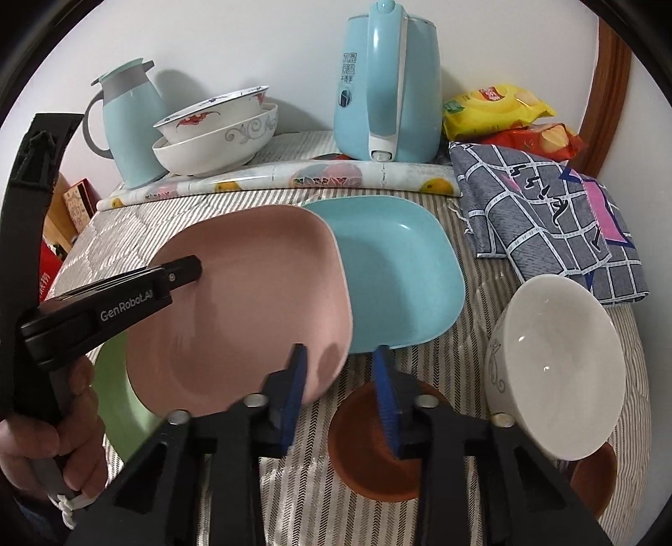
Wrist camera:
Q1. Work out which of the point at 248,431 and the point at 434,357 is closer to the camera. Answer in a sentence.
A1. Comparing how far the point at 248,431 and the point at 434,357 are from the camera, the nearer is the point at 248,431.

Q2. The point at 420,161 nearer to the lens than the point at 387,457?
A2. No.

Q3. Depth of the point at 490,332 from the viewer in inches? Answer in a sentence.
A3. The point at 490,332 appears at a camera distance of 6.9 inches.

